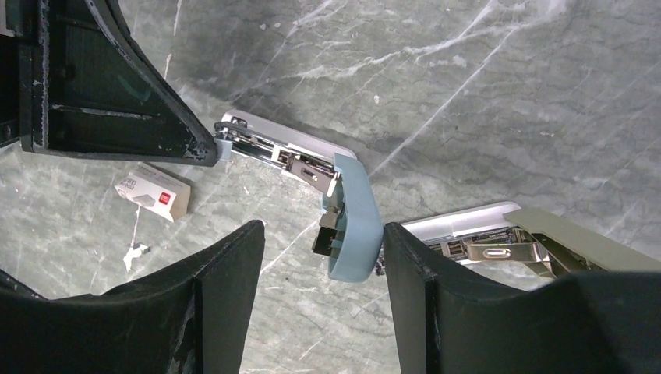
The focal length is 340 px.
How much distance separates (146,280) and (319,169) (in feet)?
0.431

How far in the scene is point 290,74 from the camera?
0.235m

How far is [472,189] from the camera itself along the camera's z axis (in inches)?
8.61

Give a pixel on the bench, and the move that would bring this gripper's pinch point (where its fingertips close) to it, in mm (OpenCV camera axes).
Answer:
(482, 118), offset (95, -60, 57)

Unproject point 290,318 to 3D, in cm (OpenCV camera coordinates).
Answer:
(-3.9, 11.3, 28.7)

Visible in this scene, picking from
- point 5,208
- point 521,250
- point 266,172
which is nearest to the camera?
point 521,250

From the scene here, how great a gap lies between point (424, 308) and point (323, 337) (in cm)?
22.7

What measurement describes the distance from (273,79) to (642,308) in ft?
0.775

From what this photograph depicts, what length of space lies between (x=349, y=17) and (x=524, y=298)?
21.2 centimetres

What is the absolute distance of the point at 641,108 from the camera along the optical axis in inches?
7.19

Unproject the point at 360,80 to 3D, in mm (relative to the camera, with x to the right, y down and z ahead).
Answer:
(16, -69, 222)

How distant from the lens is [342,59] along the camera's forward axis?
0.728ft

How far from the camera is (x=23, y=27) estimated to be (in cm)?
13.4

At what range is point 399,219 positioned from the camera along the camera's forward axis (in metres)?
0.238

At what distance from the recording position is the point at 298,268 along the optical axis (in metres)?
0.272

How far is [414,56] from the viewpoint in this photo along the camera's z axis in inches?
8.22

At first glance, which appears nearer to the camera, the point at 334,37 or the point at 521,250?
the point at 521,250

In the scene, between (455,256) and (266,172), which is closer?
(455,256)
